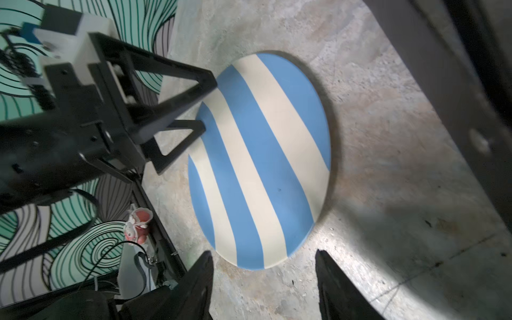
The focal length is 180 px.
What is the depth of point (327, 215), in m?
0.14
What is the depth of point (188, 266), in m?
0.26
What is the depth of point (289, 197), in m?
0.15
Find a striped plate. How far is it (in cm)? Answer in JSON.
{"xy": [260, 155], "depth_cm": 17.3}
